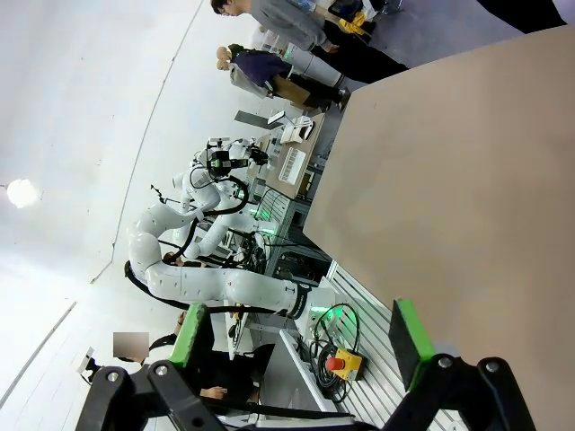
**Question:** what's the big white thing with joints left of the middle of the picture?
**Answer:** a robot arm

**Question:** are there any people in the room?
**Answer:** yes, there are a few people in the background.

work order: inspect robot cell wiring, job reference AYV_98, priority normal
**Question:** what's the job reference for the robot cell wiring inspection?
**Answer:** the job reference is AYV_98.

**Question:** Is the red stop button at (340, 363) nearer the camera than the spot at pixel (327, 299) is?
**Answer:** Yes

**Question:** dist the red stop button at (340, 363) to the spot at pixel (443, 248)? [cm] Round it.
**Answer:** 48 cm

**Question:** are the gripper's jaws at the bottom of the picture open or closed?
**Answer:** they're open, with a clear gap between them.

